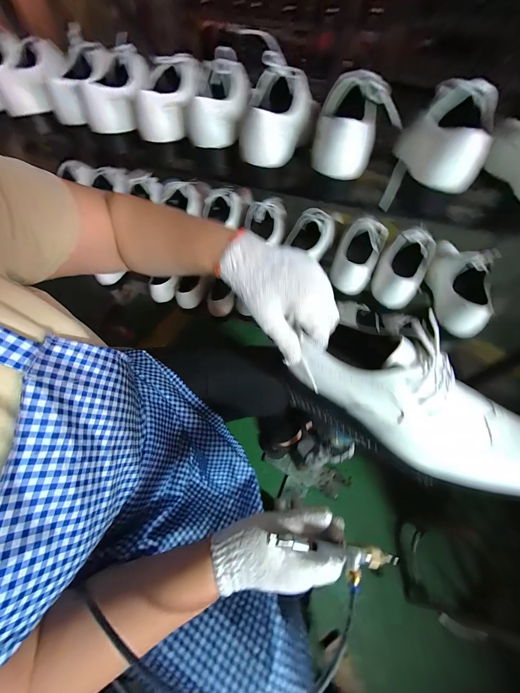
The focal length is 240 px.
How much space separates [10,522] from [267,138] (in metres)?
0.507

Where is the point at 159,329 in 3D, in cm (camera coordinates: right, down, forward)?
(-47.9, -8.3, 114.6)

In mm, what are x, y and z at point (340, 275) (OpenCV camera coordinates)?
(176, -157, 527)

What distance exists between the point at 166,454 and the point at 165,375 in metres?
0.146

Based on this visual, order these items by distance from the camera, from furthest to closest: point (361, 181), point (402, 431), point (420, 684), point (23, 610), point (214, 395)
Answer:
point (420, 684), point (214, 395), point (361, 181), point (402, 431), point (23, 610)

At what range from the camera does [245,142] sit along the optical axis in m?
0.363

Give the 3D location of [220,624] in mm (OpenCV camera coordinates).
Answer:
(-52, 372, 320)

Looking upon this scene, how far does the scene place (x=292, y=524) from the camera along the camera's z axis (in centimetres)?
24.2

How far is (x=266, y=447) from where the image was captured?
850 mm

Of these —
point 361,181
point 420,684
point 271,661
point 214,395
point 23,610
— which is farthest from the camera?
point 420,684

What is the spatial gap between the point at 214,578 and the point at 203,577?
1.0 cm

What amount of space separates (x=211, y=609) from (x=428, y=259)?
0.723 metres

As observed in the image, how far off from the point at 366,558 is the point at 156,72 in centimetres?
81.2

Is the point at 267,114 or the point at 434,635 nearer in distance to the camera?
the point at 267,114

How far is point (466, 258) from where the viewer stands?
1.611ft

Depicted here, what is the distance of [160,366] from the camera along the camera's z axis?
484 mm

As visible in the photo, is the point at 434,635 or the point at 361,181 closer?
the point at 361,181

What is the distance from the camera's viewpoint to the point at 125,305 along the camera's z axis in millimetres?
1098

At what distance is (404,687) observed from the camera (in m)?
0.577

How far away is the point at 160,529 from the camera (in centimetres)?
38.9

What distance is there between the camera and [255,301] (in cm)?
24.6

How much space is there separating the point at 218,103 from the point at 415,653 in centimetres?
128.8

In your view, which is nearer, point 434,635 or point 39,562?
point 39,562
